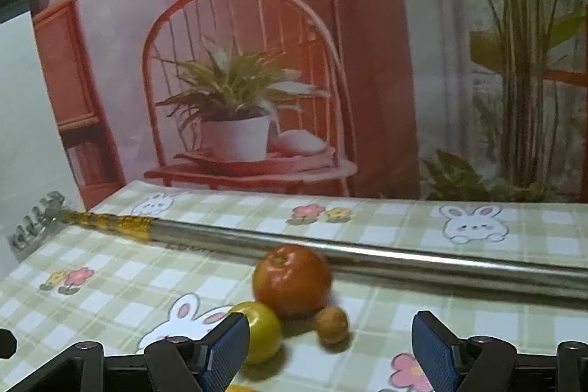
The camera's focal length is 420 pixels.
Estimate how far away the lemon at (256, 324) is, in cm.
33.0
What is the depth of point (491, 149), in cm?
67.4
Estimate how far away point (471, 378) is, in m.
0.077
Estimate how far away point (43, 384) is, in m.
0.066
